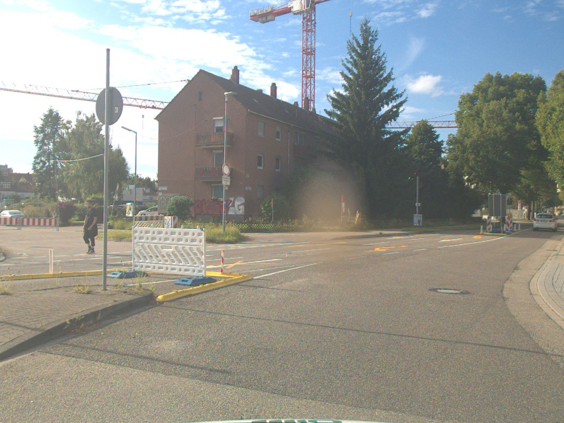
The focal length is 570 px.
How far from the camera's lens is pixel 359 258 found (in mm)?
18629

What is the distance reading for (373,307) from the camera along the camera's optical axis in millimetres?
9141

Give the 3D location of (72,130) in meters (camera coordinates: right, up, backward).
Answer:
(-25.91, 9.56, -69.52)

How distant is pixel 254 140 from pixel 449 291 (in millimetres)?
39154

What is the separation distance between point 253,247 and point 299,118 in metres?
39.6

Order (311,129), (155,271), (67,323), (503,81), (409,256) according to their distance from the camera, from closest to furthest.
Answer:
(67,323) → (155,271) → (409,256) → (311,129) → (503,81)

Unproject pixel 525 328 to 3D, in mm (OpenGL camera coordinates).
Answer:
(3275, -1506, -7769)

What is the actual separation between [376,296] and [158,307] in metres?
4.13

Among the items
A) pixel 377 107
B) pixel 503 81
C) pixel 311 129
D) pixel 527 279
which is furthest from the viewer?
pixel 503 81

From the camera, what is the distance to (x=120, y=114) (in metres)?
9.03

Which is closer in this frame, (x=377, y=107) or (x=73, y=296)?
(x=73, y=296)

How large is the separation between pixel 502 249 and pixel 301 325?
2074cm

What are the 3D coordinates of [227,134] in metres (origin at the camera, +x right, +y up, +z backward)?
(-4.57, 6.15, -47.84)

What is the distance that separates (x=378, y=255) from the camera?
20.2 meters

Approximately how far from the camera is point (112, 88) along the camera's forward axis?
29.7 feet

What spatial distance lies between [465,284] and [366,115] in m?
41.8

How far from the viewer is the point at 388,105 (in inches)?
2146

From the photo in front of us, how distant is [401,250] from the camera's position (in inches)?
898

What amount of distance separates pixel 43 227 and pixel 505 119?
4635cm

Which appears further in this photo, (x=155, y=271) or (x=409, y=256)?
(x=409, y=256)

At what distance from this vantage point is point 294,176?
167 ft

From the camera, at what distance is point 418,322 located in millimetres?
8064
